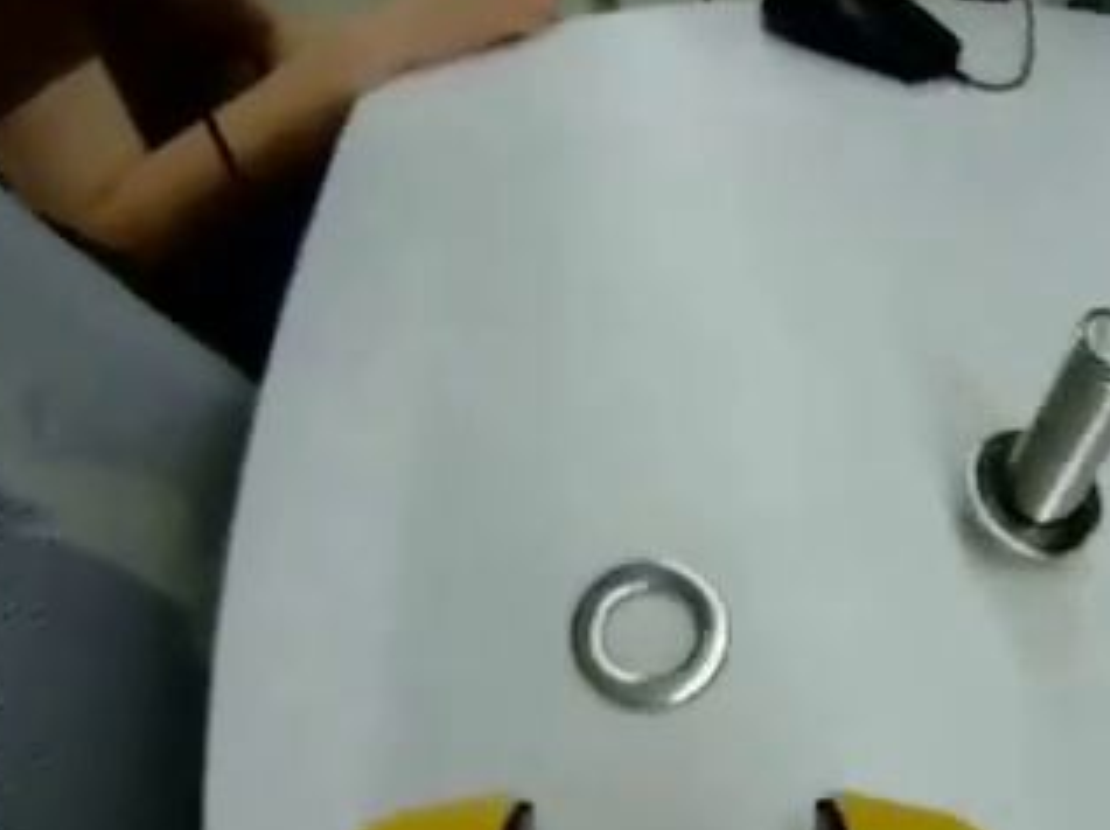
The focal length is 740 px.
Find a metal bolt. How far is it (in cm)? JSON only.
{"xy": [1034, 499], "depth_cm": 15.5}
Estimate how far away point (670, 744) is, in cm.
15.4
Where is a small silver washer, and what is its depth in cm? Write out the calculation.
Location: (646, 691)
Edge pixels: (572, 635), (726, 635)
Span in the image = 726 - 572 = 154 px
True span ~ 3.5 cm
Distance = focal length * true span / span in the image = 740 * 3.5 / 154 = 16.8 cm
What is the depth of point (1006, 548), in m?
0.171
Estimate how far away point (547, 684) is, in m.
0.163
